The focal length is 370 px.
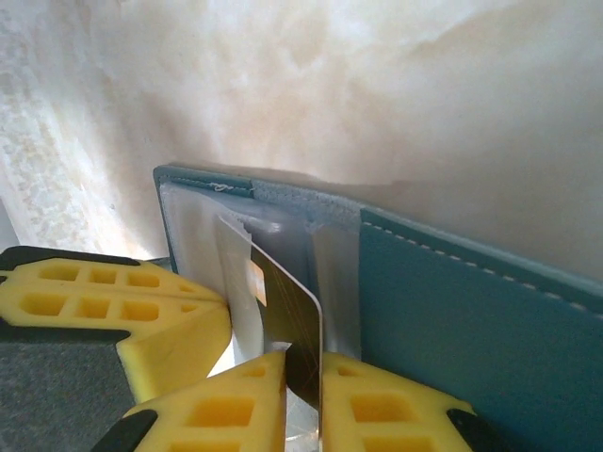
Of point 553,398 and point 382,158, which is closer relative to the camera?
point 553,398

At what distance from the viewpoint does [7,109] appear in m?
0.299

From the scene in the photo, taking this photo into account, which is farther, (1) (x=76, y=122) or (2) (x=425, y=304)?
(1) (x=76, y=122)

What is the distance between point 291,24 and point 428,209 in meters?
0.050

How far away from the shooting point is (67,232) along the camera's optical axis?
304 millimetres

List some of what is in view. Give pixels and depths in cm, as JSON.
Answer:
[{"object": "dark credit card", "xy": [284, 301], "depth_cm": 8.8}]

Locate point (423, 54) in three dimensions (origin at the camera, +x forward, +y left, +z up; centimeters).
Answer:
(6.5, -2.1, 3.1)

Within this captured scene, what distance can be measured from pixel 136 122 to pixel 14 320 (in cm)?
9.0

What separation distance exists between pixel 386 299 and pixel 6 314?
0.091 m

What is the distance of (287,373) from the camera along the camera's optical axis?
95 millimetres

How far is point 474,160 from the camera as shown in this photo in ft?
0.213

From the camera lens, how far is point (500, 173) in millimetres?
63

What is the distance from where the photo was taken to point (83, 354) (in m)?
0.087

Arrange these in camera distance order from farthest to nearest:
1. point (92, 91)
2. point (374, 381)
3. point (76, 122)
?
point (76, 122) → point (92, 91) → point (374, 381)

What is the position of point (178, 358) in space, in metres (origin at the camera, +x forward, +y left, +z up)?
(0.104, 0.035, -0.036)

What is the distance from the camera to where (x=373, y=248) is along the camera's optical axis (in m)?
0.075

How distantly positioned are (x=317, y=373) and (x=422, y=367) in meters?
0.024

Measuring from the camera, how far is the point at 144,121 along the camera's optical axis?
144 millimetres
